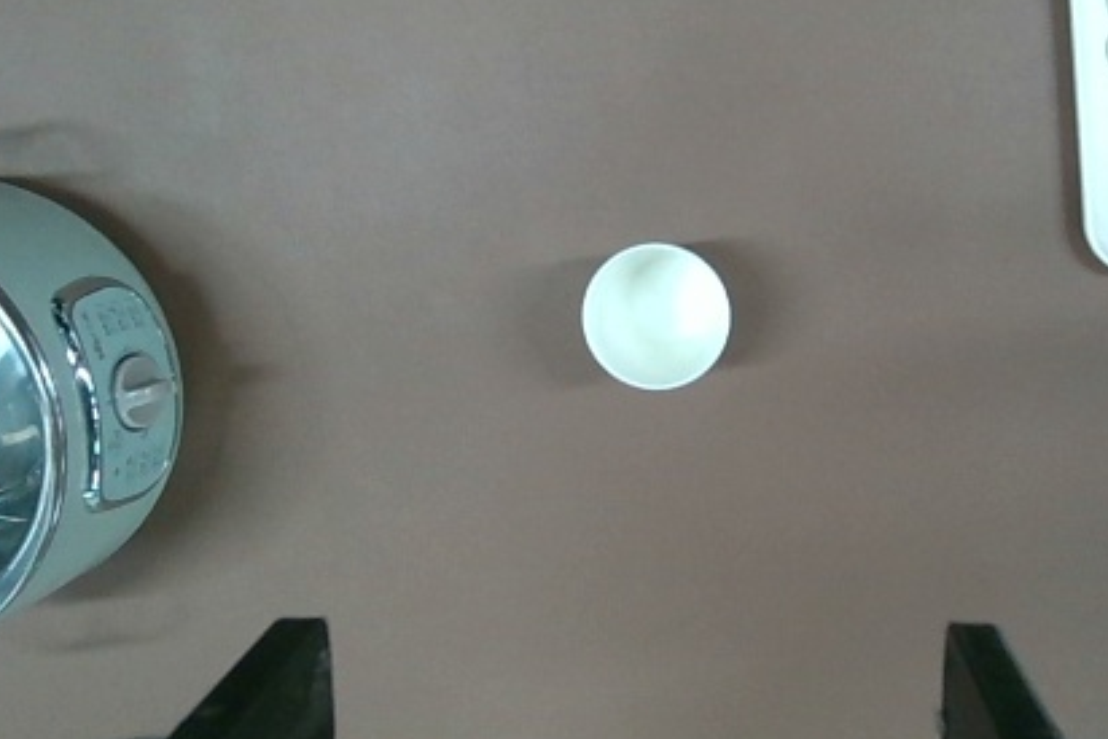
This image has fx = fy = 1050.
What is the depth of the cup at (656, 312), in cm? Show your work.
Real span ≈ 8.4 cm
Edge pixels: (656, 243), (656, 388)
Apparent span = 388 − 243 = 145 px
Distance = focal length × real span / apparent span = 1050 × 8.4 / 145 = 60.8 cm
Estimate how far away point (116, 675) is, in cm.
65.9
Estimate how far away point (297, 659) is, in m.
0.14
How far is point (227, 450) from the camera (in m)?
0.64
